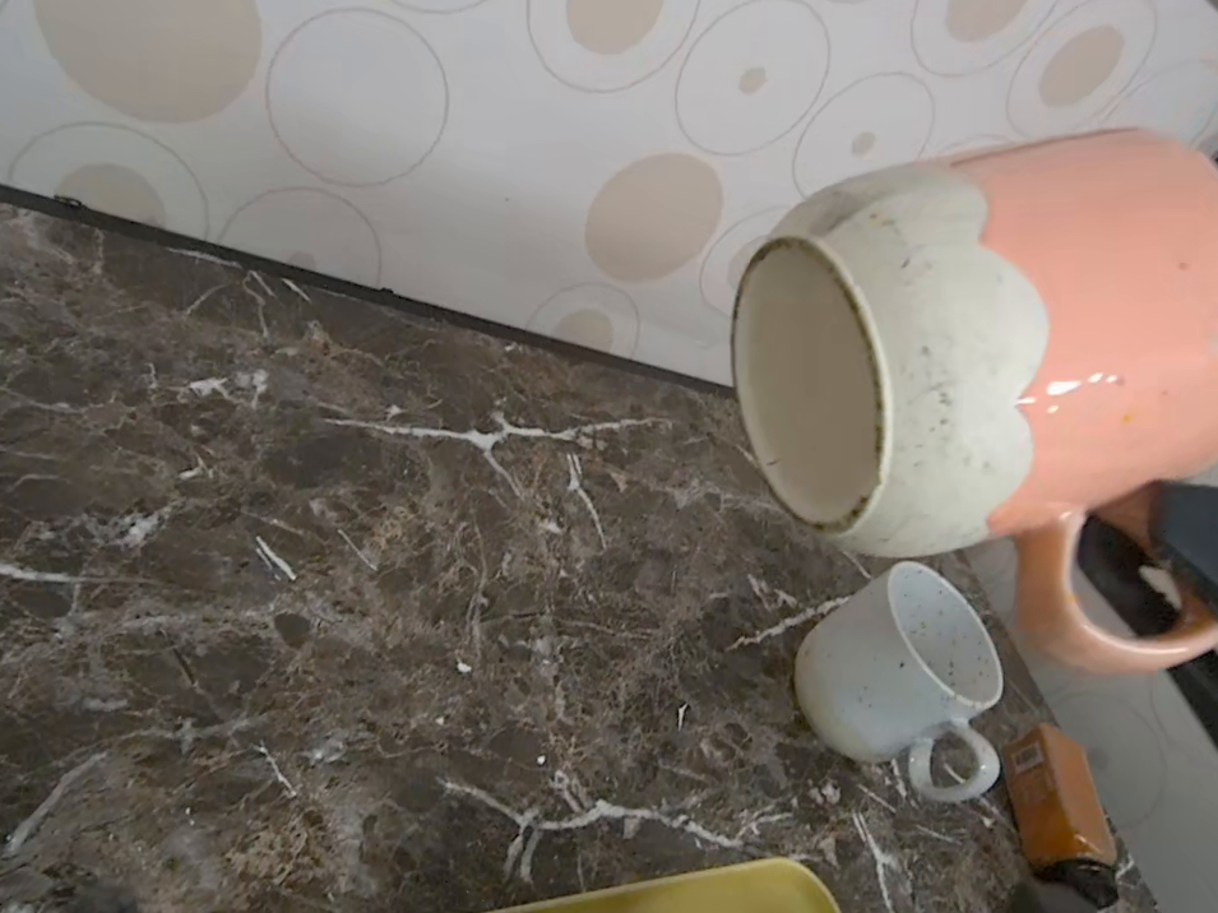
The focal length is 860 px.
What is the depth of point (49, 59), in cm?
44.3
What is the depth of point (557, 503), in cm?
53.7
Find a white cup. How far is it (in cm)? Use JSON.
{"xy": [901, 664], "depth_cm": 48.1}
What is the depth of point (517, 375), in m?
0.591
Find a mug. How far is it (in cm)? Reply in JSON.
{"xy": [1085, 327], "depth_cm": 17.2}
